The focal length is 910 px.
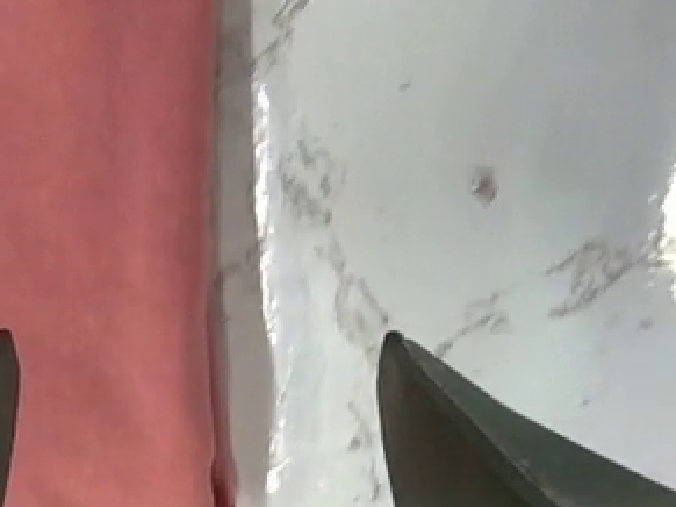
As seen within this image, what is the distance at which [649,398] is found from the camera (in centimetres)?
19.9

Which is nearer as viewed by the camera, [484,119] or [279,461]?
[484,119]

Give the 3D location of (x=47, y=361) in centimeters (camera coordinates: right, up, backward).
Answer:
(-6.8, -2.5, -20.7)

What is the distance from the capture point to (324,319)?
0.212m

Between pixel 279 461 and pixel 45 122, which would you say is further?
pixel 279 461

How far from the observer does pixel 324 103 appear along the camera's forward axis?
7.85 inches

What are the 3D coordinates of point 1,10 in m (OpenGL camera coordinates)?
(-0.075, 0.054, -0.193)

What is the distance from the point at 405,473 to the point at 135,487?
94 mm

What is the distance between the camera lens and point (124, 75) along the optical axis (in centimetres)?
19.0

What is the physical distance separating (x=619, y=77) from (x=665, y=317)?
49 mm

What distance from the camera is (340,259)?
8.17 inches

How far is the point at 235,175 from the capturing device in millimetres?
209

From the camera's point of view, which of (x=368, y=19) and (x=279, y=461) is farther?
(x=279, y=461)

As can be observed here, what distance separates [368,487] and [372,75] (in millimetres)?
97

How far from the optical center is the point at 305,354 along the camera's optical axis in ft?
0.707

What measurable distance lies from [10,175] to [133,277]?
3.9cm

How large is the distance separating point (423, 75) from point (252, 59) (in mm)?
38

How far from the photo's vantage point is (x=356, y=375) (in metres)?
0.214

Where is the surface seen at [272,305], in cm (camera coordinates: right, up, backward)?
(-1.6, -1.2, -21.4)

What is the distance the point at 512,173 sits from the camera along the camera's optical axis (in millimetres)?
194

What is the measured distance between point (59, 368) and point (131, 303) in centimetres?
2.6
